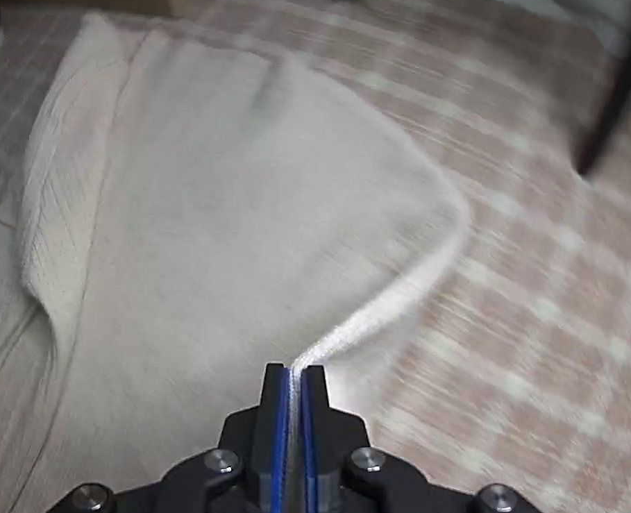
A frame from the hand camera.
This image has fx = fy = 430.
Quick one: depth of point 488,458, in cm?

15.9

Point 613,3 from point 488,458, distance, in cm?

26.4

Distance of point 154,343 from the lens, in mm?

179

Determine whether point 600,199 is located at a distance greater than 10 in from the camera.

no

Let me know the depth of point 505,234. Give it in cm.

18.3

